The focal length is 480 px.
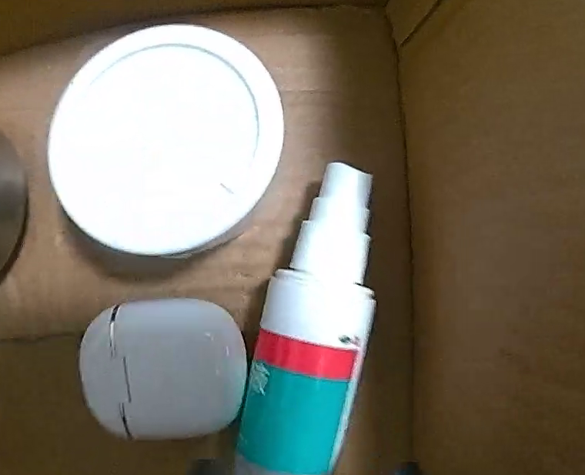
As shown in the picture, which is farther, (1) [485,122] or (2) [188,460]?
(2) [188,460]

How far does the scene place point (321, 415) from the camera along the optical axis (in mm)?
128

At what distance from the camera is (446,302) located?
13.7 centimetres

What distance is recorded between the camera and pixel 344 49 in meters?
0.165

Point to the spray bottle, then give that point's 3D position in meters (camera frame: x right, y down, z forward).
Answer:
(302, 369), at (0.003, 0.037, 0.129)

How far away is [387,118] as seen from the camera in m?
0.165

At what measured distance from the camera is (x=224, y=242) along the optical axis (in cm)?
15.8

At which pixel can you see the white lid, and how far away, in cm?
(167, 138), 12.2 cm

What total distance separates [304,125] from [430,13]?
0.191 feet

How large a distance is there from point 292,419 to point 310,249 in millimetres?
49

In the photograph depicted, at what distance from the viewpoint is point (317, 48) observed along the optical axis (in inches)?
6.49

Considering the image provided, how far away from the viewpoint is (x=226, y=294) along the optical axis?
16.0 centimetres

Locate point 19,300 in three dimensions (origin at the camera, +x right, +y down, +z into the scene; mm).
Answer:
(-103, 18, 157)

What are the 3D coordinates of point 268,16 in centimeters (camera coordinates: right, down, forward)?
(-0.9, -8.4, 16.5)

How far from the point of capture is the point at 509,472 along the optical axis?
9.6 cm

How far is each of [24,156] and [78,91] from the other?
0.057 metres

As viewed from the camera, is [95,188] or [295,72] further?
[295,72]

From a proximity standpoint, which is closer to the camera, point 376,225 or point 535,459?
point 535,459

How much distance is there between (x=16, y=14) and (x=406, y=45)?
0.450ft
